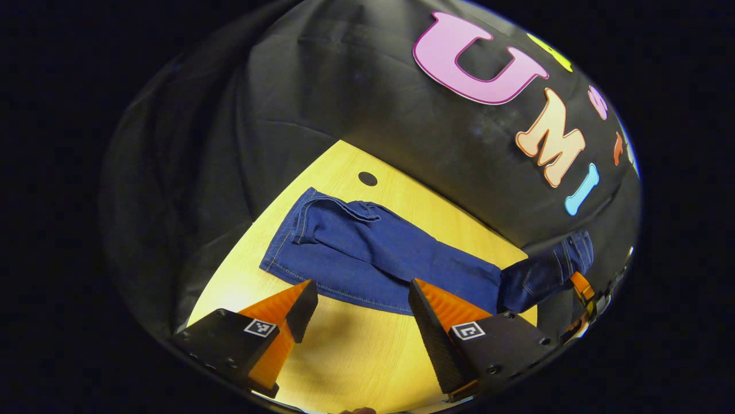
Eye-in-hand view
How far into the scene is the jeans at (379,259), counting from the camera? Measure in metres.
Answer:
0.302 metres, roughly.
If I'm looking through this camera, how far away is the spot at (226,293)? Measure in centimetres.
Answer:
Its depth is about 16.2 centimetres.
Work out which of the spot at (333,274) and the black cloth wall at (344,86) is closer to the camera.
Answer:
I'd say the spot at (333,274).
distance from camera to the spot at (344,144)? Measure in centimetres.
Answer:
Maybe 53.6 centimetres.
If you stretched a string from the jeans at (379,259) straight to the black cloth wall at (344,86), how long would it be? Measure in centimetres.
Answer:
Looks like 47.6 centimetres.
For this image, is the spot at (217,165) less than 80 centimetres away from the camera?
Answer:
Yes.
